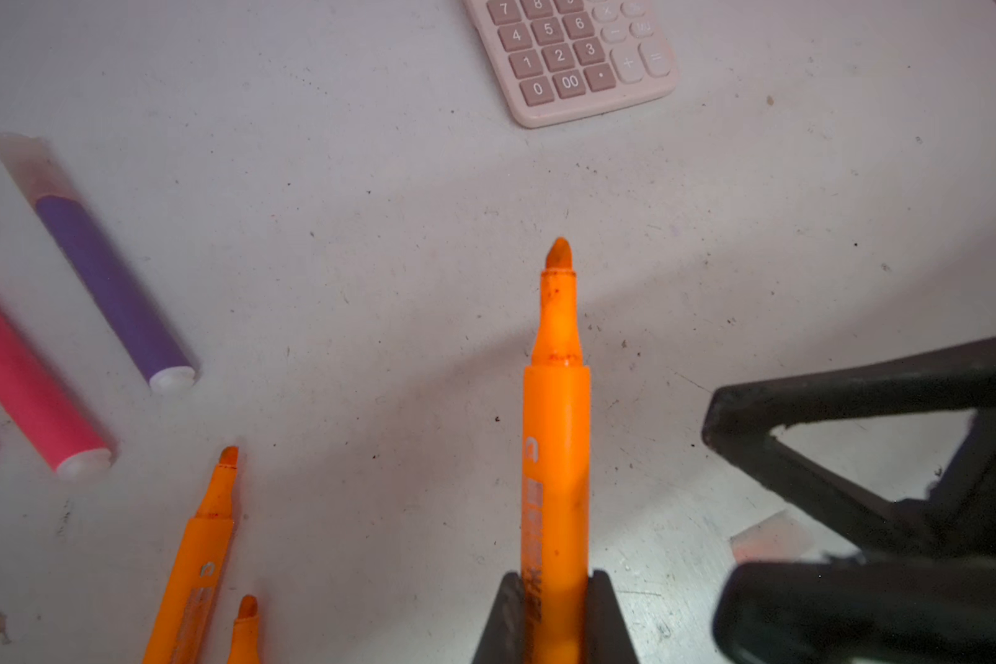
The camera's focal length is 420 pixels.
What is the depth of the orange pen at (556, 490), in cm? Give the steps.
Real span ≈ 1.4 cm
Endpoints: (522, 490), (588, 491)
Span in pixels = √((588 - 522)² + (491 - 490)²) = 66 px
Depth = focal length × real span / span in pixels = 420 × 1.4 / 66 = 8.9 cm
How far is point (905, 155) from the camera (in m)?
0.309
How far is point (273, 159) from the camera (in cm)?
21.7
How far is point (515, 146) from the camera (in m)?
0.247
